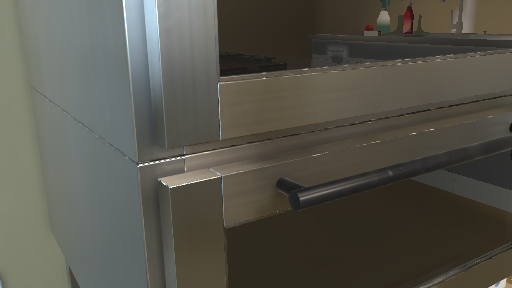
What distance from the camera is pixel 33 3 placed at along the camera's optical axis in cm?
86.4

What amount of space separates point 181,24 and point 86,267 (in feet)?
1.83

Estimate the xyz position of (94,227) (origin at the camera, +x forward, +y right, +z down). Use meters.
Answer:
(0.718, -0.245, 0.126)

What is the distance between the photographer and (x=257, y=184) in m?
0.53

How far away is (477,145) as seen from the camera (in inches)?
25.79

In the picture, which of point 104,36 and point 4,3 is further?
point 4,3

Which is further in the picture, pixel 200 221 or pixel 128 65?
pixel 200 221

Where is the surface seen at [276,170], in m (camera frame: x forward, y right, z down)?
(0.543, 0.023, 0.030)

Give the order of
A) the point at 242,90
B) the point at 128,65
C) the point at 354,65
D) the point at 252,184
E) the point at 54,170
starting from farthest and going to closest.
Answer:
the point at 54,170, the point at 354,65, the point at 252,184, the point at 242,90, the point at 128,65

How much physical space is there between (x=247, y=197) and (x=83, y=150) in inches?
11.83

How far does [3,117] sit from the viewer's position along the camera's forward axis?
1.08 meters

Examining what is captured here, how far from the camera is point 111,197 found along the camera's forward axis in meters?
0.60

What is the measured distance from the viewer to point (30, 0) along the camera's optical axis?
2.909 ft

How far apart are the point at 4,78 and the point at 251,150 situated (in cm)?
77.3

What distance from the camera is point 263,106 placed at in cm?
51.4

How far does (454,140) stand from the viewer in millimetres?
716

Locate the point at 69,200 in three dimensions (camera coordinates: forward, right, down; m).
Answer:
(0.872, -0.343, 0.104)

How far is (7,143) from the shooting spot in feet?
3.61

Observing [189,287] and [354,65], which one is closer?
[189,287]

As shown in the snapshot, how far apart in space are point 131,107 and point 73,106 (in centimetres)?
27.9

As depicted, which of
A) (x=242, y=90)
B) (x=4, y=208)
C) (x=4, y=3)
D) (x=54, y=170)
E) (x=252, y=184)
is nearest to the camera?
(x=242, y=90)

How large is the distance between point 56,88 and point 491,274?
83.8cm

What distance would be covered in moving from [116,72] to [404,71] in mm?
365
